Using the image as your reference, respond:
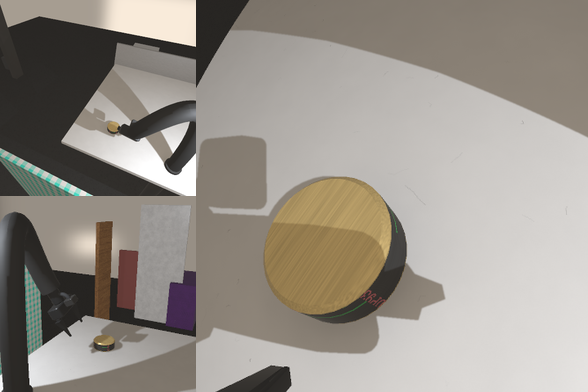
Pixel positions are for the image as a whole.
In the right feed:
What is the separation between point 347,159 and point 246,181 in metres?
0.10

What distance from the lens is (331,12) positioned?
406 millimetres

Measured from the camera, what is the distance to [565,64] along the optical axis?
256 millimetres

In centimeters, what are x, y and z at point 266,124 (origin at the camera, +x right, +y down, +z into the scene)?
(-11.8, -6.6, 34.1)

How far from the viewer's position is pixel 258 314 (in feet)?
0.81

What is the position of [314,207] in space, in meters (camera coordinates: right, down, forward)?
(-0.046, 0.007, 0.225)

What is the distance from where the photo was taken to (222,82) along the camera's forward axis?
0.42 m

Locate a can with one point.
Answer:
(335, 251)

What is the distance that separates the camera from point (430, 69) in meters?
0.30

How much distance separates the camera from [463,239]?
0.22 meters

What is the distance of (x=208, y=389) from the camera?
9.11 inches

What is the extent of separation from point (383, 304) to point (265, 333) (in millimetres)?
87

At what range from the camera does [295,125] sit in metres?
0.32
